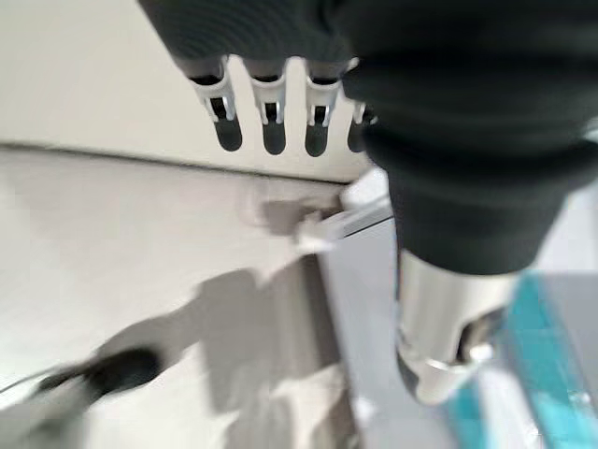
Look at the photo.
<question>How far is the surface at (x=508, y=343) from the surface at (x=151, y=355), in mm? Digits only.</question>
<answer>560</answer>
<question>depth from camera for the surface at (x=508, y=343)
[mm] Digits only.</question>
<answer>337</answer>
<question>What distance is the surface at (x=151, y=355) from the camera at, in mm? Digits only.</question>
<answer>542</answer>
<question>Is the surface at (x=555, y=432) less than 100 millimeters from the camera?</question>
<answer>No.</answer>
